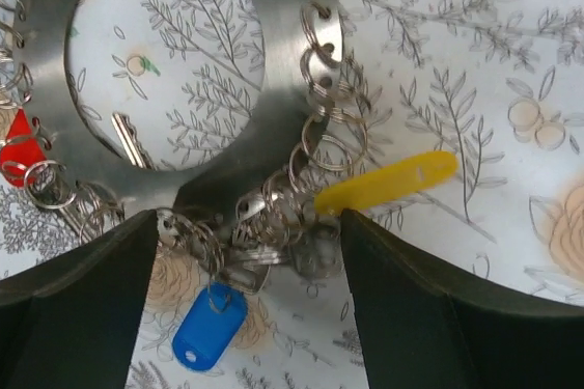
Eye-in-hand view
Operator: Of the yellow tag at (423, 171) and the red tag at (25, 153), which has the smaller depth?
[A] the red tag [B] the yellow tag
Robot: [B] the yellow tag
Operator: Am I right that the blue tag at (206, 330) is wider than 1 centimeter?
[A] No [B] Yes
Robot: [B] Yes
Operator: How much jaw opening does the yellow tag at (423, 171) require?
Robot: 1.2 centimeters
